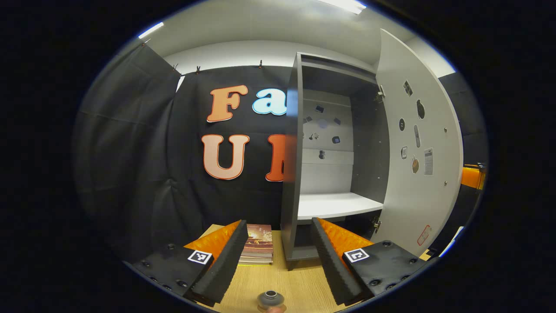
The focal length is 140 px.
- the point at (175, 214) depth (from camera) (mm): 715
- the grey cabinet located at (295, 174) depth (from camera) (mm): 363
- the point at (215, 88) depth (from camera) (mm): 810
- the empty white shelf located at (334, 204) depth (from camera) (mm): 454
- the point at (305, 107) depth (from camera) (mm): 665
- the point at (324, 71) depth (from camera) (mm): 413
